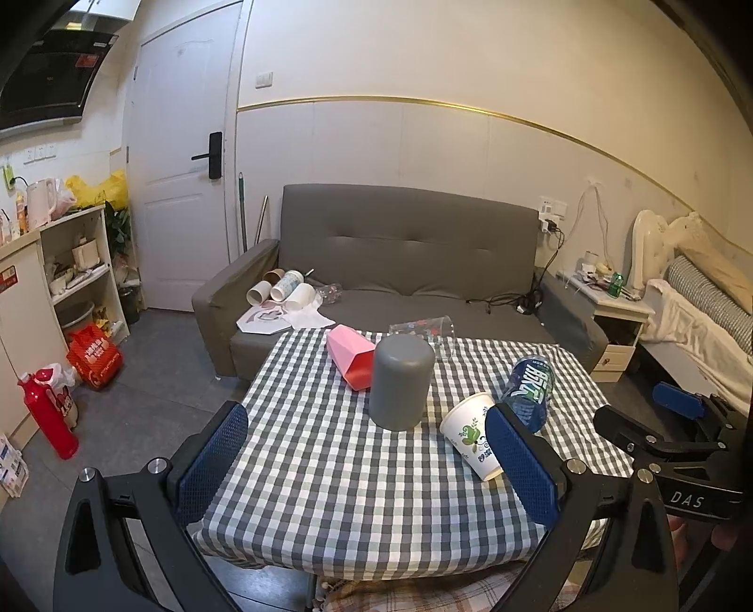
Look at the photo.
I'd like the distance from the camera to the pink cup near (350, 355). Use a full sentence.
The pink cup near (350, 355) is at a depth of 37.6 centimeters.
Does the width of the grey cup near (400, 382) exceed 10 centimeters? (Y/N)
N.
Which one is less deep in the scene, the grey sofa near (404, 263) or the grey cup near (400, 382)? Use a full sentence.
Between the grey cup near (400, 382) and the grey sofa near (404, 263), the nearer to the camera turns out to be the grey cup.
